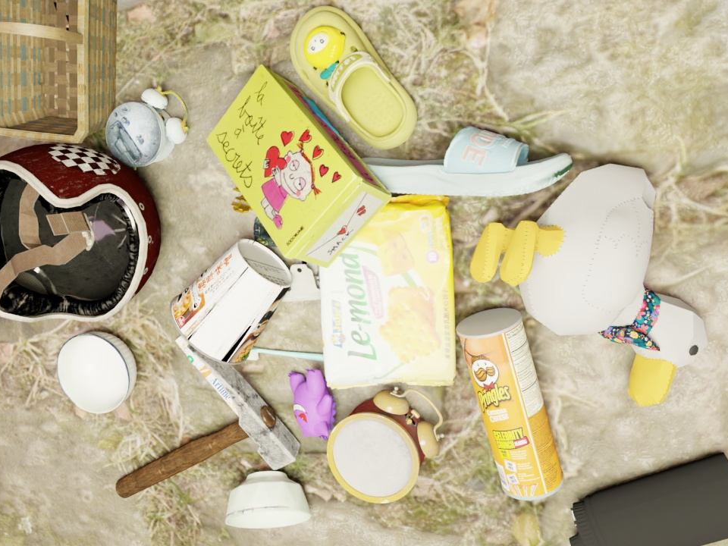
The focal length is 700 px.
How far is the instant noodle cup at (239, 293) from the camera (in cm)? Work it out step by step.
Edges: (190, 344), (278, 256)
Physical size ≈ 15.8 cm
Size in pixels = √((278 − 190)² + (344 − 256)²) = 124 px
Distance = focal length × physical size / size in pixels = 700 × 15.8 / 124 = 89.2 cm
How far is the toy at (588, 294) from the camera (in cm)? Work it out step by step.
Edges: (495, 222), (683, 366)
Physical size ≈ 25.6 cm
Size in pixels = √((683 − 495)² + (366 − 222)²) = 237 px
Distance = focal length × physical size / size in pixels = 700 × 25.6 / 237 = 75.6 cm
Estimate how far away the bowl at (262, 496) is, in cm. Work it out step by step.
Edges: (226, 509), (310, 509)
Physical size ≈ 11.4 cm
Size in pixels = 310 − 226 = 84 px
Distance = focal length × physical size / size in pixels = 700 × 11.4 / 84 = 95.0 cm
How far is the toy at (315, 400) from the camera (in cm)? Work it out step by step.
Edges: (313, 369), (324, 439)
Physical size ≈ 9.3 cm
Size in pixels = √((324 − 313)² + (439 − 369)²) = 71 px
Distance = focal length × physical size / size in pixels = 700 × 9.3 / 71 = 91.7 cm
